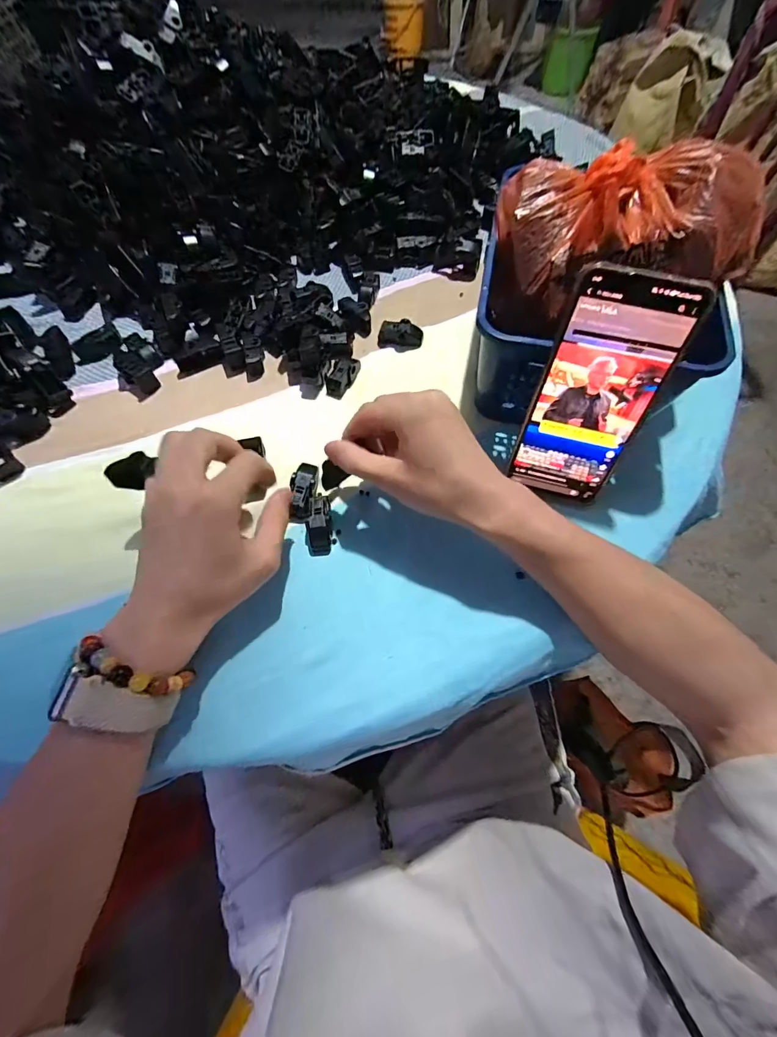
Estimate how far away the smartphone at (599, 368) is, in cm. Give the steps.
Opposite edges: (654, 271), (564, 496)
True size across the view ≈ 17.0 cm
Apparent size = √((654 - 564)² + (496 - 271)²) = 242 px
Focal length ≈ 400 px
Depth = focal length · true size / apparent size = 400 · 17.0 / 242 = 28.1 cm
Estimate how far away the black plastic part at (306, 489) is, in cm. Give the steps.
Opposite edges: (308, 463), (296, 521)
True size across the view ≈ 4.8 cm
Apparent size = √((308 - 296)² + (521 - 463)²) = 59 px
Depth = focal length · true size / apparent size = 400 · 4.8 / 59 = 32.5 cm
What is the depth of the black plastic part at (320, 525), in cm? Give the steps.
Opposite edges: (315, 496), (324, 556)
True size across the view ≈ 4.7 cm
Apparent size = √((324 - 315)² + (556 - 496)²) = 61 px
Depth = focal length · true size / apparent size = 400 · 4.7 / 61 = 30.8 cm
